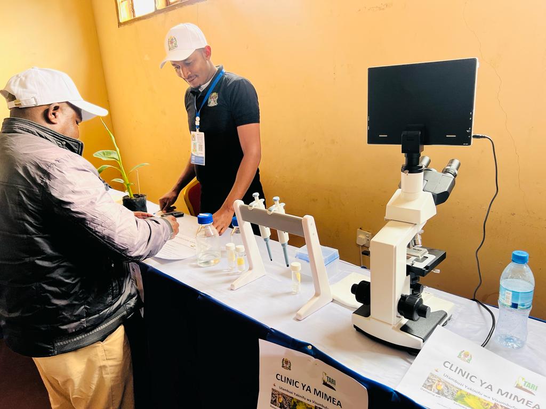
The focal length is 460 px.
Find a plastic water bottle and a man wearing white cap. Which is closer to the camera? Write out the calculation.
Plastic water bottle: pixel (514, 301), depth ≈ 96.4 cm
Man wearing white cap: pixel (215, 128), depth ≈ 171.9 cm
Depths: 96.4 < 171.9
Closer to the camera: plastic water bottle
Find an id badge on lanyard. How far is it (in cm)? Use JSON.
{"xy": [197, 133], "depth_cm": 174.9}
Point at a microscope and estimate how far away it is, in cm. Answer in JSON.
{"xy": [416, 198], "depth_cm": 97.3}
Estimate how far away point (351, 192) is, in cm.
182.3
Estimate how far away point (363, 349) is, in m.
0.98
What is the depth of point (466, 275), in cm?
158.7
